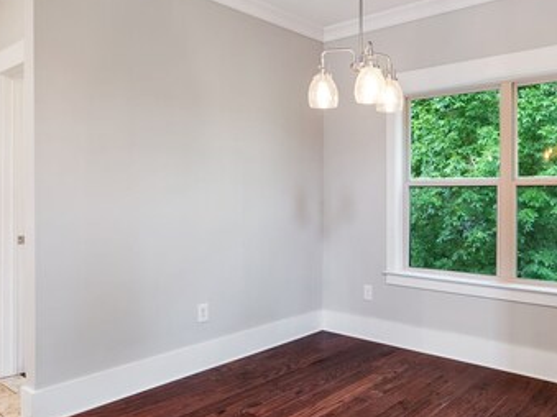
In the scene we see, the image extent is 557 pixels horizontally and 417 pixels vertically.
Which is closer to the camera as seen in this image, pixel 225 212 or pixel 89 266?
pixel 89 266

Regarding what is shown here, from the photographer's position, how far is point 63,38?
2.94 metres

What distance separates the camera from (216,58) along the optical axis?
360 cm

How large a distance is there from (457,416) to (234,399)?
1.35 metres

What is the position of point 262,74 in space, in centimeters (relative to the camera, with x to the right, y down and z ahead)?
(-11, -107, 389)

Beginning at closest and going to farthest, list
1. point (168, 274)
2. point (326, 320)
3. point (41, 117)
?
point (41, 117), point (168, 274), point (326, 320)

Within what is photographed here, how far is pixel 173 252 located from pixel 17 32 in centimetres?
178

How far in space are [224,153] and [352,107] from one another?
3.95ft

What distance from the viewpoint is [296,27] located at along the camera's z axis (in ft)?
13.4

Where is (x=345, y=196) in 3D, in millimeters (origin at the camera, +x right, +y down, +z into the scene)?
(609, -110, 4186)

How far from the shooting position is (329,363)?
11.7ft

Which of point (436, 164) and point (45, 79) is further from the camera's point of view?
point (436, 164)

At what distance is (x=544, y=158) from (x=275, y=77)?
2.20m

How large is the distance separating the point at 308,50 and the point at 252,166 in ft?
4.01

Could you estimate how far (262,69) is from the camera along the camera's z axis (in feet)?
12.8

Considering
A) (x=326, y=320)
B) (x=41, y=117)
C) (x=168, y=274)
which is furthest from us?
(x=326, y=320)

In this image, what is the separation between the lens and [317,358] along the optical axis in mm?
3675

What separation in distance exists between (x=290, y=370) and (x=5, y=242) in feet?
7.30

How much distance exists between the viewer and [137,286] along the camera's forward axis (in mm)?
3280

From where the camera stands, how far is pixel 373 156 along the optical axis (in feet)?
13.0

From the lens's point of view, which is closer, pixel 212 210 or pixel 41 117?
pixel 41 117

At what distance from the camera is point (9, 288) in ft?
12.7

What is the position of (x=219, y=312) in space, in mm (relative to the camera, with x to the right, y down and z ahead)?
(-399, 760, 3694)
